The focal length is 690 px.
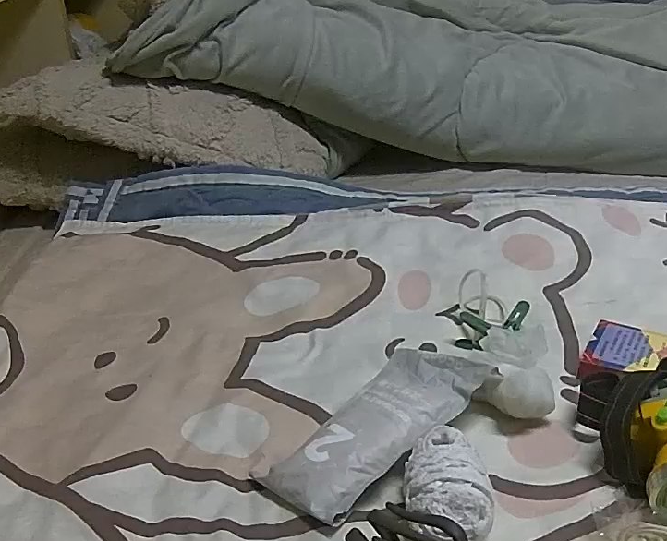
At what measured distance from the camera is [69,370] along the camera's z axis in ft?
1.69

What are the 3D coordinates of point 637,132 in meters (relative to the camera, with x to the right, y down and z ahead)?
(0.350, -0.181, 0.764)

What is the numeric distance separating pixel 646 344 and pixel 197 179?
0.48 m

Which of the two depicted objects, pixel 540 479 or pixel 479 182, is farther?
pixel 479 182

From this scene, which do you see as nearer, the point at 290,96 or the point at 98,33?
the point at 290,96

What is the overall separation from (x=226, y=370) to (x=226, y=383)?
17 millimetres

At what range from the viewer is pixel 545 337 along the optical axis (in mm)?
505

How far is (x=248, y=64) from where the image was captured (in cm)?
75.3

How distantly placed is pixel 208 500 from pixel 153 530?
0.04 metres

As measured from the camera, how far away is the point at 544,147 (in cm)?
78.6

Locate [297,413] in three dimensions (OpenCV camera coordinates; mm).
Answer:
(-25, 95, 460)

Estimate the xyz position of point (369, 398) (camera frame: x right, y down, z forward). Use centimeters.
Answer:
(2.2, 7.9, 42.1)

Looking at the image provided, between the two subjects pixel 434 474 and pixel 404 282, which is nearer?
pixel 434 474

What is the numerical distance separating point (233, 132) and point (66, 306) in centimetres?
27.2

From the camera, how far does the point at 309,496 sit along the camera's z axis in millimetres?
367

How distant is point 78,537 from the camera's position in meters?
0.36

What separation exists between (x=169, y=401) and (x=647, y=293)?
387 millimetres

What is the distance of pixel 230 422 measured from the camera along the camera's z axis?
0.46m

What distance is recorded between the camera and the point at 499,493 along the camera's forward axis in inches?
14.61

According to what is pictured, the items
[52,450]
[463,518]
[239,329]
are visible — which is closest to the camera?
[463,518]

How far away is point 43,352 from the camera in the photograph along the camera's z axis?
0.54 m

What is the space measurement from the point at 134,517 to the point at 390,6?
0.73 metres

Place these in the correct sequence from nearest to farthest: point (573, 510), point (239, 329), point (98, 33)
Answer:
point (573, 510) → point (239, 329) → point (98, 33)
